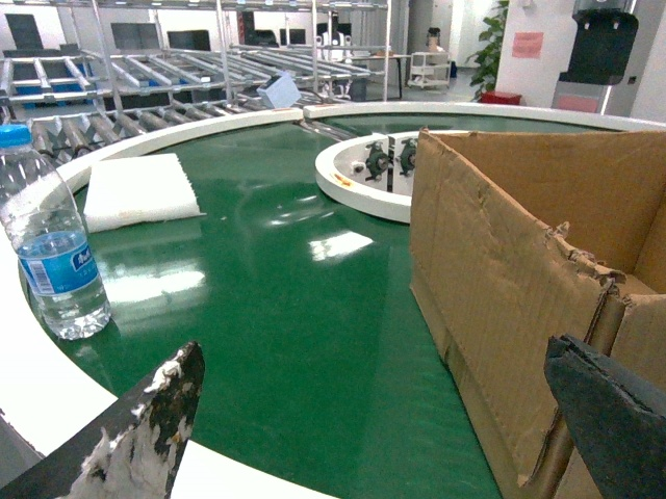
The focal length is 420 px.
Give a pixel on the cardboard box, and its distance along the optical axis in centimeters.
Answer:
(500, 270), 27.1 centimeters

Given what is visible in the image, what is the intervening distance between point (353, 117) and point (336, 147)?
1.912 feet

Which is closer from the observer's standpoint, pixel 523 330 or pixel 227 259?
pixel 523 330

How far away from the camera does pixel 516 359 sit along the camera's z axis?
0.254 meters

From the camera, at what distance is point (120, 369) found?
408mm

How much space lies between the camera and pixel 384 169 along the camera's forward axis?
1063 millimetres

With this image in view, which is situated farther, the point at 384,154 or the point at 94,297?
the point at 384,154

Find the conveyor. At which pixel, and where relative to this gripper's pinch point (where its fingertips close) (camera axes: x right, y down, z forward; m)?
(281, 303), offset (-0.084, 0.029, 0.411)

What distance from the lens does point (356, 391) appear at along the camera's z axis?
386mm

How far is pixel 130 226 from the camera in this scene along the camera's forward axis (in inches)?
27.70

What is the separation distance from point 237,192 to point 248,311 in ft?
1.324

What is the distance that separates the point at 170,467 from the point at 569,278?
0.184 m

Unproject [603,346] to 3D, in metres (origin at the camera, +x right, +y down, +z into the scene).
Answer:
(0.112, 0.038, 0.183)

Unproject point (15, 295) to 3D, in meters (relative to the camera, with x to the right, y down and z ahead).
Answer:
(-0.321, 0.035, 0.410)

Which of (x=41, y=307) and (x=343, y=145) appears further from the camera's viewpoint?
(x=343, y=145)

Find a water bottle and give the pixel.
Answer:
(50,250)

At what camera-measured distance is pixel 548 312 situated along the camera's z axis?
21.6 centimetres

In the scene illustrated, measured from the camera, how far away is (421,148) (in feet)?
1.382

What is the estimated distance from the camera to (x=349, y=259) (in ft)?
1.985

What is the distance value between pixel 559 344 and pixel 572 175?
44.9 centimetres
